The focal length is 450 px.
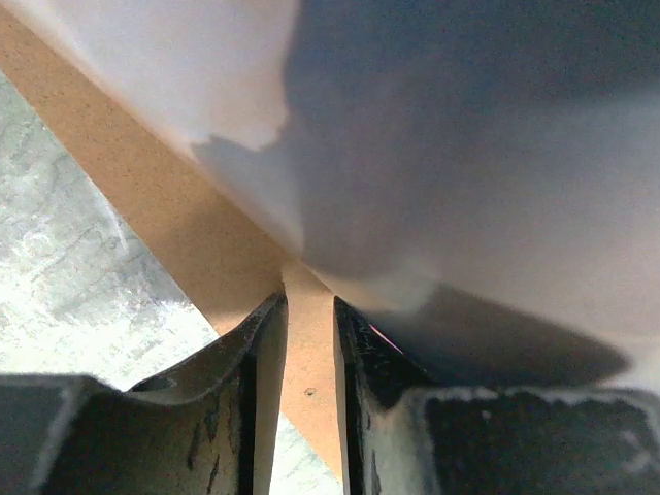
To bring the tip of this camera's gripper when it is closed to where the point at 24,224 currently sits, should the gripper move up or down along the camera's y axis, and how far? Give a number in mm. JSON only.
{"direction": "up", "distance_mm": 25}

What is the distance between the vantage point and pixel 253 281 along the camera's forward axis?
14.8 cm

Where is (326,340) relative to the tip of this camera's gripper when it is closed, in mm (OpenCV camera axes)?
(6, 17, 20)

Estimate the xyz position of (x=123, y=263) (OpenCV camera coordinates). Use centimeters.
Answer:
(-6.2, 0.5, 13.3)

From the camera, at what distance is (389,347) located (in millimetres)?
98

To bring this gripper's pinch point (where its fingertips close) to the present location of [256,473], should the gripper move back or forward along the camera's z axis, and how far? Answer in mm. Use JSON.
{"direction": "back", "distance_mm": 57}

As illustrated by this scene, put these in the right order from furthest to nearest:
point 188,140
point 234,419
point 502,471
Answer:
point 188,140 > point 234,419 > point 502,471

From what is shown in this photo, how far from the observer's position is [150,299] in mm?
141

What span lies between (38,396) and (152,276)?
110mm

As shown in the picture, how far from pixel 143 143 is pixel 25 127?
2.8 cm

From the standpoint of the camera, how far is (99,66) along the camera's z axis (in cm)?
11.1

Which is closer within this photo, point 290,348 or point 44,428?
point 44,428

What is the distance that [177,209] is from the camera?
0.13 metres

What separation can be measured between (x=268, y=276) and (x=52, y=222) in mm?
65

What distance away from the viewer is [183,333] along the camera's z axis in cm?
15.1

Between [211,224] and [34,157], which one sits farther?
[211,224]

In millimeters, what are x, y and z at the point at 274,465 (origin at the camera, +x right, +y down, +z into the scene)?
(-25, 98, 197)

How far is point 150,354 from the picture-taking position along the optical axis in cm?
15.0

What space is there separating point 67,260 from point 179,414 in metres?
0.10

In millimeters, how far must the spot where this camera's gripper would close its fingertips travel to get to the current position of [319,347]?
28

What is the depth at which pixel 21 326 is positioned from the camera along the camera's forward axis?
0.432 feet

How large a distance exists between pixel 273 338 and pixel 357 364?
3.9cm

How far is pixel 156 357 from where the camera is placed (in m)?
0.15

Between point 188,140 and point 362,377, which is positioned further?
point 188,140

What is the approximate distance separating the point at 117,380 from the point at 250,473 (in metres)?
0.09

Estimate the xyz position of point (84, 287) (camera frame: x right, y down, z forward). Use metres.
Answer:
(-0.074, 0.012, 0.132)

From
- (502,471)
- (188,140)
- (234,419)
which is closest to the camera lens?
(502,471)
